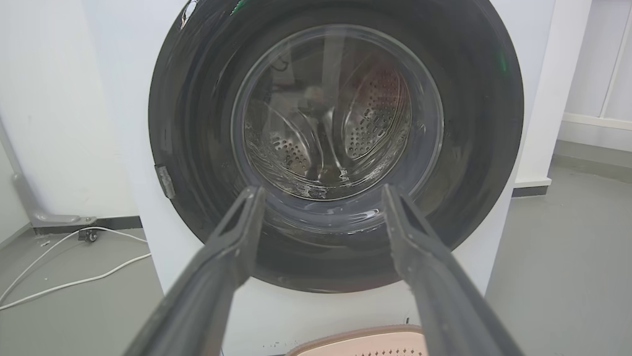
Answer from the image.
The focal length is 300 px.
- point (271, 332) ↔ the drum at pixel (369, 115) distance: 45.6 centimeters
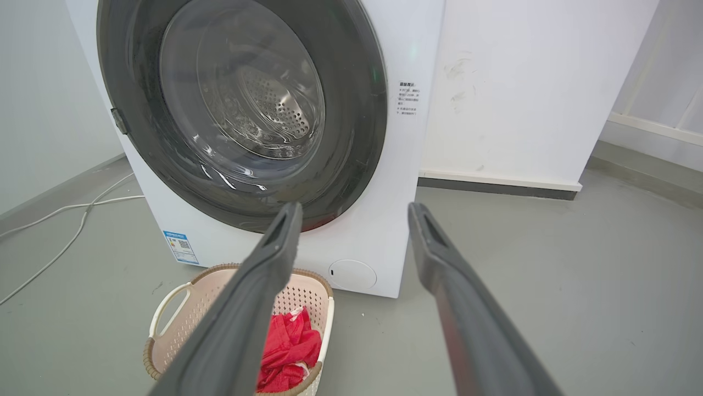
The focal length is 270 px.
- point (620, 108) ↔ the side label at pixel (407, 99) distance: 141.5 centimeters
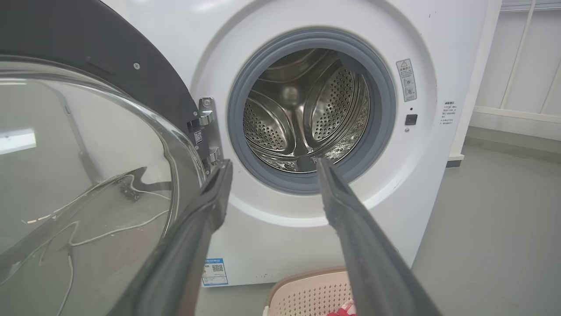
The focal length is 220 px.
- the door at pixel (110, 57) ↔ point (475, 165) distance: 165.2 centimeters
